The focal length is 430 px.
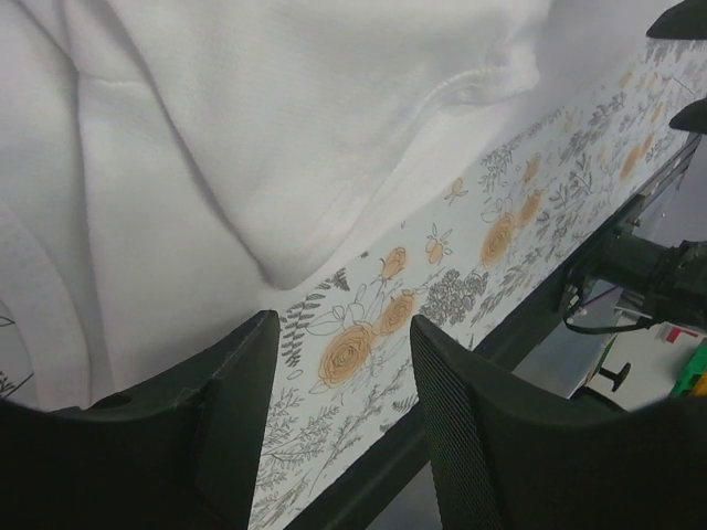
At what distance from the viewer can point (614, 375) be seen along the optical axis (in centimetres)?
222.2

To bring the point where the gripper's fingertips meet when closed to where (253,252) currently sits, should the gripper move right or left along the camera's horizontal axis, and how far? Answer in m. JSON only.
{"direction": "left", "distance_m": 0.032}

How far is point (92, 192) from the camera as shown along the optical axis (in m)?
0.116

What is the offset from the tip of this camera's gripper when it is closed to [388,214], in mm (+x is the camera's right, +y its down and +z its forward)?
(22, -44, 60)

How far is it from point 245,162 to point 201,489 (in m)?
0.101

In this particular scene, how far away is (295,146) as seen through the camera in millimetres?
152

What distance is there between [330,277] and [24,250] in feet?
0.389

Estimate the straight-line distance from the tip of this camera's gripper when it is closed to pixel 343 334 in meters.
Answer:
0.081

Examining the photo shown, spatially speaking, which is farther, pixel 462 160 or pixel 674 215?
pixel 674 215

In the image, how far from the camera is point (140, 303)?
0.141 metres

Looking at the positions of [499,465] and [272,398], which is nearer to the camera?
[499,465]

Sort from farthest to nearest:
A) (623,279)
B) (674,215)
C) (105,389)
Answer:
(674,215)
(623,279)
(105,389)

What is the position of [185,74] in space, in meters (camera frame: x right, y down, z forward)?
(-0.044, -0.054, 0.119)

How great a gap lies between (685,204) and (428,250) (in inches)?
26.83

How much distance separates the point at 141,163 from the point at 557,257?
1.338 feet

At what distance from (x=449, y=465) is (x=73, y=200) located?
0.373 feet

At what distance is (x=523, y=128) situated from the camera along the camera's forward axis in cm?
26.5

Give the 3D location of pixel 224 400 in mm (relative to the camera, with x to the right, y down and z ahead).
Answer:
(-24, 26, 87)

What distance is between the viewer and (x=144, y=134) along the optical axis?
11.9cm

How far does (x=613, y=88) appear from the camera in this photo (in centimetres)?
33.8

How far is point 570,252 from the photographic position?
1.479 feet

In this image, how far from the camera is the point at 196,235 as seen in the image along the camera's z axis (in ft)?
0.473

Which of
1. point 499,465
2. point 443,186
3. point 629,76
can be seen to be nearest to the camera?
point 499,465

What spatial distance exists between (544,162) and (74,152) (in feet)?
0.964

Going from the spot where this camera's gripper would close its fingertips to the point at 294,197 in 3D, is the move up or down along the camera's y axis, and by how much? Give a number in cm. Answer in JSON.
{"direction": "up", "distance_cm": 4.4}

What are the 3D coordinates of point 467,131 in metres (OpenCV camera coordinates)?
(0.064, -0.071, 0.225)

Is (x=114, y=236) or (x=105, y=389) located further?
(x=105, y=389)
